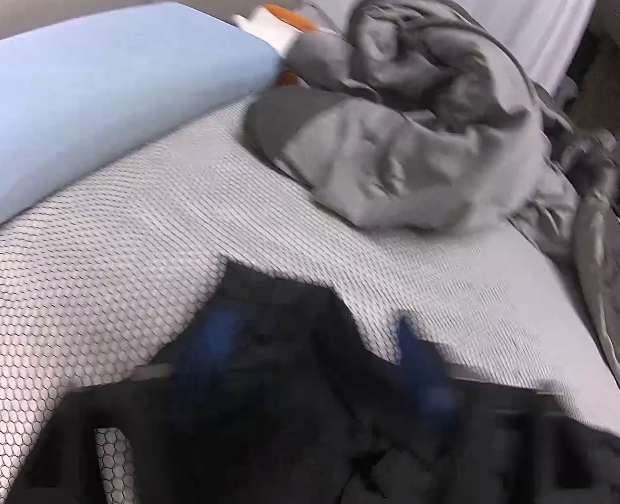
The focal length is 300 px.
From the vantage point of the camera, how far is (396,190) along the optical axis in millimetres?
352

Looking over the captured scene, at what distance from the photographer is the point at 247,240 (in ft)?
1.209

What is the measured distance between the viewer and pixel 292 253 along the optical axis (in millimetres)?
377

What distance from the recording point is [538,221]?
22.88 inches

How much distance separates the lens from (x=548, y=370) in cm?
38.7

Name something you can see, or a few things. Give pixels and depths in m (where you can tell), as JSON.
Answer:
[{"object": "crumpled grey duvet", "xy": [414, 150], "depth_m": 0.327}, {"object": "white honeycomb-patterned bed", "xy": [76, 299], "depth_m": 0.229}, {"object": "black pants", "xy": [280, 299]}, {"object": "light blue pillow", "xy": [76, 102], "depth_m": 0.266}]

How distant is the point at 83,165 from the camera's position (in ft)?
0.984

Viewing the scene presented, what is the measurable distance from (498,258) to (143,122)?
0.729 metres

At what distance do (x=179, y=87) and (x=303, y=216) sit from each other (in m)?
0.304

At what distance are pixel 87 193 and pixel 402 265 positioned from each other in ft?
1.513

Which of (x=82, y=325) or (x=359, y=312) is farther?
(x=359, y=312)

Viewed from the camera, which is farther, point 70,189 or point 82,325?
point 70,189

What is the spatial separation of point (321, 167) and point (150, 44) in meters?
0.414

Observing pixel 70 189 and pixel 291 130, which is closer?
pixel 70 189

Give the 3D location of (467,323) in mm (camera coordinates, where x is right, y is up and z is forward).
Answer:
(242, -113, 405)

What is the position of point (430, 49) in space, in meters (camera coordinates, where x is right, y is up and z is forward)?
(0.197, 0.327, 0.374)

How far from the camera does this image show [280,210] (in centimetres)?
42.3

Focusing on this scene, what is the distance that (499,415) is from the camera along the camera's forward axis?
5.8 centimetres
